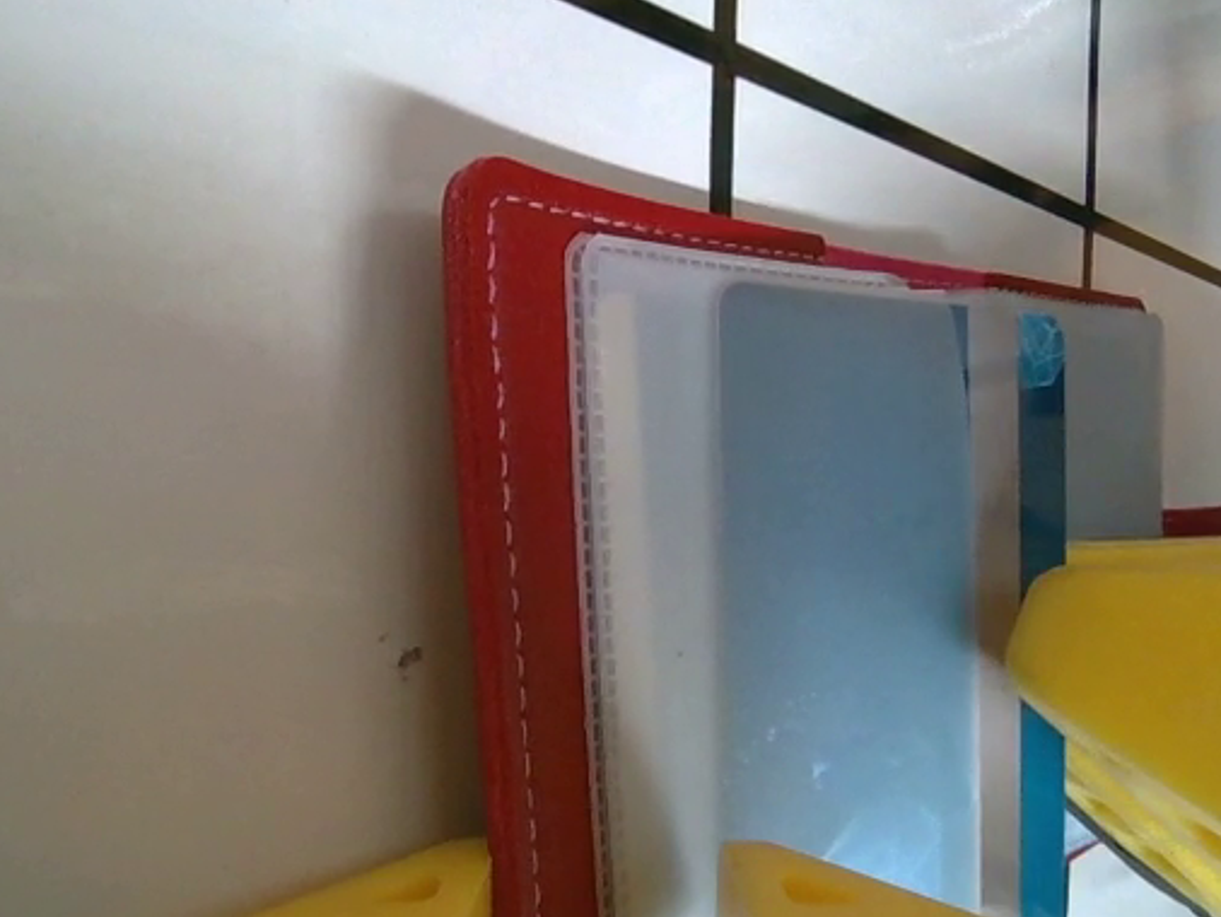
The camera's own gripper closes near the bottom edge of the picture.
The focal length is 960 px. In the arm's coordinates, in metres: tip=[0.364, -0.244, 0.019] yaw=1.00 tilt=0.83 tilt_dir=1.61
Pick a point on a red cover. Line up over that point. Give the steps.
Red cover: pixel (507, 556)
Going straight down, the gripper lands at: (613, 884)
Gap right in the image ≈ -0.014 m
Gap up in the image ≈ 0.033 m
Image right, in the arm's axes = (cos(yaw), sin(yaw)) = (cos(1.00), sin(1.00)) = (0.540, 0.841)
Image up, in the arm's axes = (-sin(yaw), cos(yaw)) = (-0.841, 0.540)
Move = gap right · image right + gap up · image up = -0.014 · (0.540, 0.841) + 0.033 · (-0.841, 0.540) = (-0.035, 0.006) m
Target = tip + move = (0.364, -0.244) + (-0.035, 0.006) = (0.329, -0.238) m
Distance to move = √((-0.035)² + 0.006²) = 0.036 m
Lined up already (within 0.02 m)? 0.036 ≥ 0.02, so no
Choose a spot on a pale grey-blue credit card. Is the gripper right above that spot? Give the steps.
Pale grey-blue credit card: pixel (845, 606)
Going straight down, the gripper lands at: (613, 884)
Gap right in the image ≈ 0.030 m
Gap up in the image ≈ 0.025 m
Image right, in the arm's axes = (cos(yaw), sin(yaw)) = (cos(1.00), sin(1.00)) = (0.540, 0.841)
Image up, in the arm's axes = (-sin(yaw), cos(yaw)) = (-0.841, 0.540)
Move = gap right · image right + gap up · image up = 0.030 · (0.540, 0.841) + 0.025 · (-0.841, 0.540) = (-0.005, 0.039) m
Target = tip + move = (0.364, -0.244) + (-0.005, 0.039) = (0.359, -0.205) m
Distance to move = √((-0.005)² + 0.039²) = 0.039 m
Lined up (within 0.02 m)? 0.039 ≥ 0.02, so no
